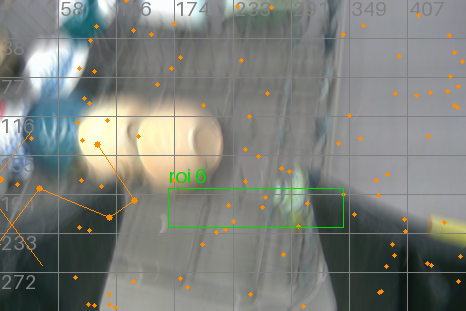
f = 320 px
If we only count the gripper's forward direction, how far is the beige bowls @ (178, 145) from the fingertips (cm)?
15.4 cm ahead.
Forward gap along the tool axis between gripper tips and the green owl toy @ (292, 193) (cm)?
Around 14.4 cm to go.
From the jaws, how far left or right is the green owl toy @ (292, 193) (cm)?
9.5 cm right, roughly.
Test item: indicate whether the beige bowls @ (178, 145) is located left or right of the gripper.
Left.
